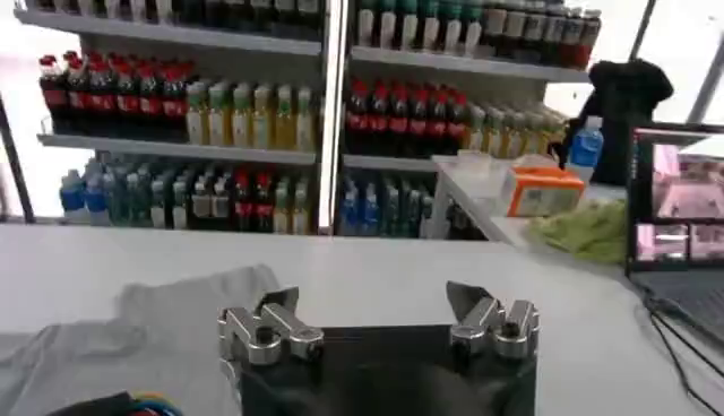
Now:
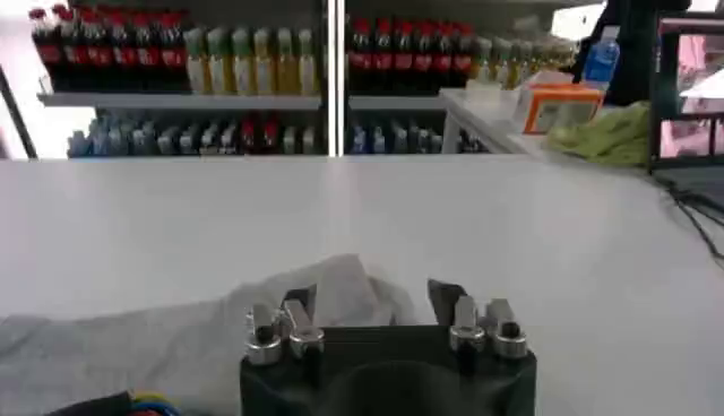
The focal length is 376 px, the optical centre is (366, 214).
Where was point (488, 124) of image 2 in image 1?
[474, 203]
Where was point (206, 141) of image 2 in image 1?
[199, 188]
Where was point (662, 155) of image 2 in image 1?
[638, 257]
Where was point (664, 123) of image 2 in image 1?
[640, 226]
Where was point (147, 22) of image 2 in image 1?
[153, 72]
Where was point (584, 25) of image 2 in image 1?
[574, 100]
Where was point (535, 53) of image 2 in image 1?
[527, 124]
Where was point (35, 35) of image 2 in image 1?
[43, 80]
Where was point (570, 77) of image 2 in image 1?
[556, 161]
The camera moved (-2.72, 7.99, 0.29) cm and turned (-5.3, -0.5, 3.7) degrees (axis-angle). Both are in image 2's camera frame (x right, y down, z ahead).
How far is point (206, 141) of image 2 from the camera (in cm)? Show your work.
In image 1: (199, 188)
Lens distortion: small
Without the rotation = (199, 188) rotated by (5.3, 0.5, -3.7) degrees = (199, 164)
Shift in y = 164 - 141 = 23 px
Pixels from centre = 164 - 214 = -50 px
Depth = (focal length * move down - pixels from centre * move ahead) / shift = (376 * 7.99 - (-50) * 0.29) / 23 = (3004.24 - (-14.5)) / 23 = 3018.74 / 23 = 131.2 cm
